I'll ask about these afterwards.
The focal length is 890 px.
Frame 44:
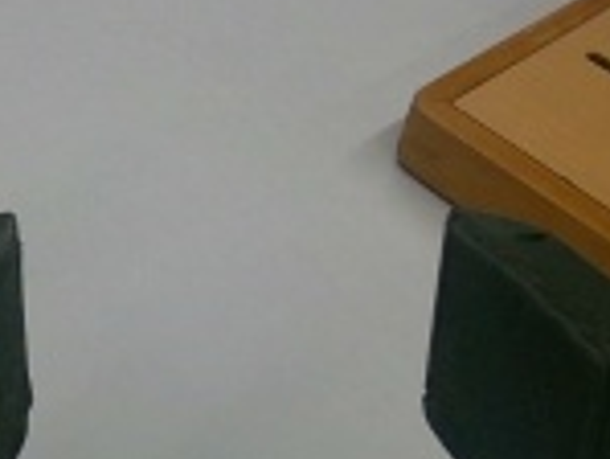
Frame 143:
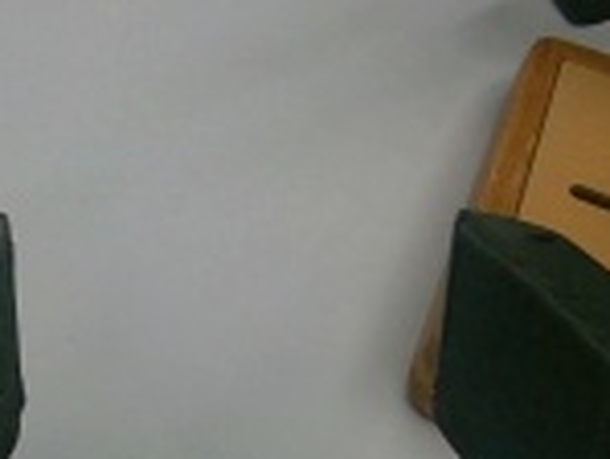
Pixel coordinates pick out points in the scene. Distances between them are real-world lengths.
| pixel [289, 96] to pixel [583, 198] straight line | 84 millimeters |
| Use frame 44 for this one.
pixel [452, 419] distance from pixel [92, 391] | 110 millimeters |
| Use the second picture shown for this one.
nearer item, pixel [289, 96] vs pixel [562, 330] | pixel [562, 330] |
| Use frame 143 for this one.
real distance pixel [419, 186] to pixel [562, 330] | 156 millimeters |
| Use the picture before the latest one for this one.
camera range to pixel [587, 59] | 283 millimeters |
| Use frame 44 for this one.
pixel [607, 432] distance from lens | 81 millimeters |
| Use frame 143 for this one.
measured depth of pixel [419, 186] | 244 millimeters |
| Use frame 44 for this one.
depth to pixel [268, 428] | 195 millimeters |
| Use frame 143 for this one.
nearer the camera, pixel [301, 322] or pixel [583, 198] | pixel [301, 322] |
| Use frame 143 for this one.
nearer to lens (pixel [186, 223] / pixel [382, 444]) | pixel [382, 444] |
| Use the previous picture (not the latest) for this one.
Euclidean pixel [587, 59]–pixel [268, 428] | 157 millimeters |
